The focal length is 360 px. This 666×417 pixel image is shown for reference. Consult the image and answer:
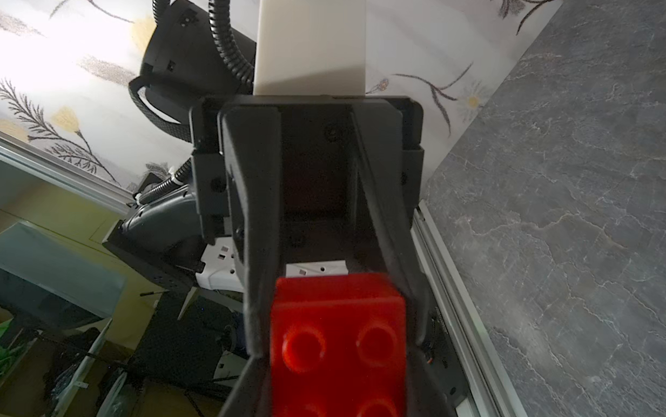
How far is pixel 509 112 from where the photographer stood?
1.917 ft

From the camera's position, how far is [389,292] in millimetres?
89

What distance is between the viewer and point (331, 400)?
0.274 ft

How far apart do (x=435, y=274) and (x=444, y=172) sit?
0.186m

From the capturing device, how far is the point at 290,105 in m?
0.135

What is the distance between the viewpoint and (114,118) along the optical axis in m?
0.709

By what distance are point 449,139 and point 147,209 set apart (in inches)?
22.57

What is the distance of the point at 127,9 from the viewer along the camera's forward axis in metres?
0.606

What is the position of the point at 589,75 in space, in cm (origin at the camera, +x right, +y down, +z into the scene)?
(34.1, -16.5, 46.5)

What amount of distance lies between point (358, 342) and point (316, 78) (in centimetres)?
10.0

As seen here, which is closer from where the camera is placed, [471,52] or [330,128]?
[330,128]

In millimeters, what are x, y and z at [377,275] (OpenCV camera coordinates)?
(12, 16, 98)

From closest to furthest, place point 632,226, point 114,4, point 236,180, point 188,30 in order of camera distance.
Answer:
point 236,180
point 188,30
point 632,226
point 114,4

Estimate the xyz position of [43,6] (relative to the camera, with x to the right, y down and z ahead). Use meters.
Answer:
(-0.501, -0.326, 0.601)

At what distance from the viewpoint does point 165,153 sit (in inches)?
29.46

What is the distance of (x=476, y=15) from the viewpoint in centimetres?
62.0

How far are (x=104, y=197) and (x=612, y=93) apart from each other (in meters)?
0.895

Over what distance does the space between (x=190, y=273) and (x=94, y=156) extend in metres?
0.508

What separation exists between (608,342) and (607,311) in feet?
0.085

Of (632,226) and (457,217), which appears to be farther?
(457,217)

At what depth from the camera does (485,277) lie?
50.6cm

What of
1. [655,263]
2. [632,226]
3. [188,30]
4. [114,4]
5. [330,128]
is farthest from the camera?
[114,4]
